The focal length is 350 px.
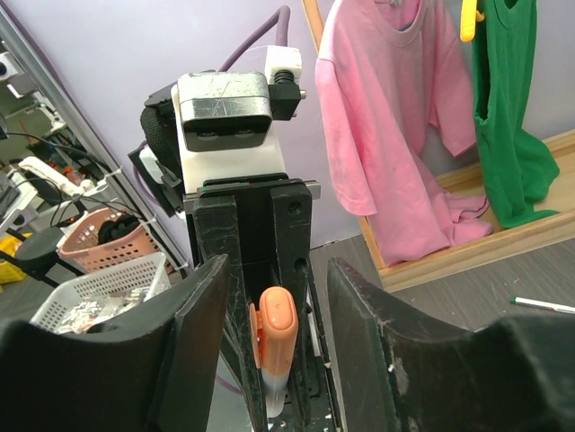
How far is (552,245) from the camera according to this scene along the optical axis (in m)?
0.604

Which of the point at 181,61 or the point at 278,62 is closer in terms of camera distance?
the point at 278,62

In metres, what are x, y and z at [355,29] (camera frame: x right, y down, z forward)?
(0.090, -0.235, 0.432)

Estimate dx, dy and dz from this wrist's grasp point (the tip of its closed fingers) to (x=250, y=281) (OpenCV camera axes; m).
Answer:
(-0.017, 0.019, 0.065)

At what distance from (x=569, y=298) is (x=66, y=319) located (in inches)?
40.97

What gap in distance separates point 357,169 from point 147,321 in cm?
40.1

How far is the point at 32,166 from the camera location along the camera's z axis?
1174mm

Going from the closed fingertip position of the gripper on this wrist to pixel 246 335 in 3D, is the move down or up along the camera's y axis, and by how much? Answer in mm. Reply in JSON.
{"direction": "down", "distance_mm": 42}

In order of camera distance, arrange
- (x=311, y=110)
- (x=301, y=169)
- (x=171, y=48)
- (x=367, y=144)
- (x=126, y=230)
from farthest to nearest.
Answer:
(x=126, y=230) > (x=301, y=169) > (x=311, y=110) > (x=171, y=48) > (x=367, y=144)

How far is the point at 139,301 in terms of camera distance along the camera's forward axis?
2.773 feet

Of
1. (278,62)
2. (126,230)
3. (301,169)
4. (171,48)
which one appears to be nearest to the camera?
(278,62)

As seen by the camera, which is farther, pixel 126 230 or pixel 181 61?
pixel 126 230

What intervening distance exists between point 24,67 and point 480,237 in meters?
0.853

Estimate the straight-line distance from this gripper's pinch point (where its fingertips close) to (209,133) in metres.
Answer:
0.071

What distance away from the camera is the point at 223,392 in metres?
0.613

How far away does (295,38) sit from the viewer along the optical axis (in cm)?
62.4

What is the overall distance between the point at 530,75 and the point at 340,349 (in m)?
0.734

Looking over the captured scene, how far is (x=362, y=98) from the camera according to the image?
44.7 cm

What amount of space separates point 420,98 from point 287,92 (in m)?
0.517

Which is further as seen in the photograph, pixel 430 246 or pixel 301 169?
pixel 301 169

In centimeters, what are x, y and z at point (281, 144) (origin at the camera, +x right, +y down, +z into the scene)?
(-0.2, -15.8, 73.8)

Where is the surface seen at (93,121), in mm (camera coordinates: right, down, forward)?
(-369, -192, 685)

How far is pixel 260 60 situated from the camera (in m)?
0.642

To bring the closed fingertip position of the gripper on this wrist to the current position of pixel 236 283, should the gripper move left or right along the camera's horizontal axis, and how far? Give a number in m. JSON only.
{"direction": "left", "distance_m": 0.022}

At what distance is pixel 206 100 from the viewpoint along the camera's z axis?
0.509ft

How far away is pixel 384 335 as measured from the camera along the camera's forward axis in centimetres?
6.7

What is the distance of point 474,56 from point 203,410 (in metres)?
0.508
